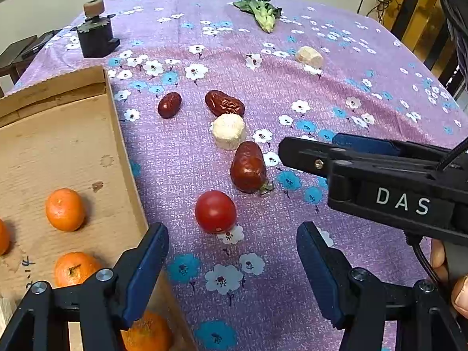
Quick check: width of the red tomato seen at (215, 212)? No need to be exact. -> Roughly 30 mm.
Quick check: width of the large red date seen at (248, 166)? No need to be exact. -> Roughly 28 mm.
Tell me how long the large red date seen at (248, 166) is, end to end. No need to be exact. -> Roughly 44 mm.
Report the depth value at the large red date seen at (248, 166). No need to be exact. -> Roughly 189 mm.
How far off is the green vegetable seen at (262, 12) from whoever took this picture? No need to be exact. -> Roughly 422 mm.
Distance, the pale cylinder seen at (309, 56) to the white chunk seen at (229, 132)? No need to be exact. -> Roughly 199 mm.
